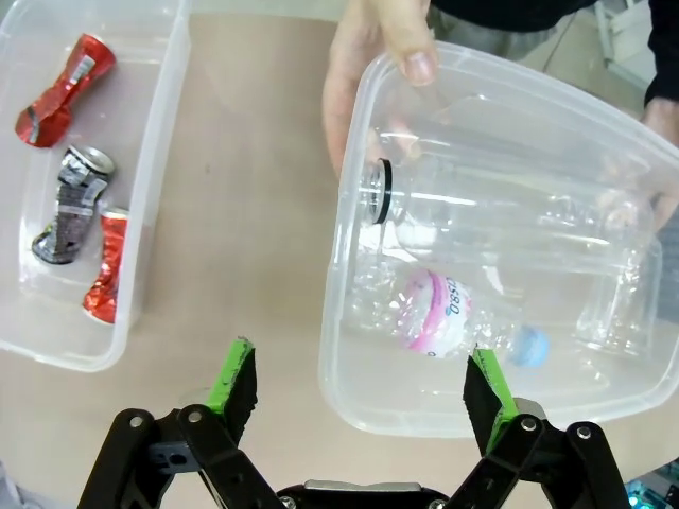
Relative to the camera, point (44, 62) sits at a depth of 30.9 cm.
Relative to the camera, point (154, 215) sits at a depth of 34.0 cm.
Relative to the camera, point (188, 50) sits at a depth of 33.3 cm.
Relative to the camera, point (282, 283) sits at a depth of 36.1 cm.
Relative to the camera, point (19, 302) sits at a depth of 32.3 cm.
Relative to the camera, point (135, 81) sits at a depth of 32.8 cm.
